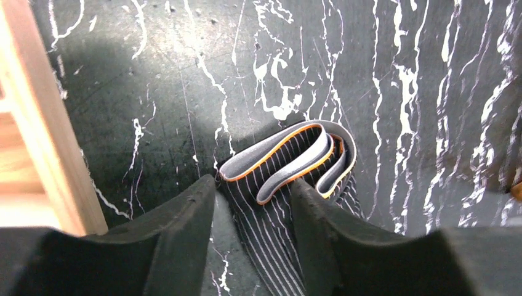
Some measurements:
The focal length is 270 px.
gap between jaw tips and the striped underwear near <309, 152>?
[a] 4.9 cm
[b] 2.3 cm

a

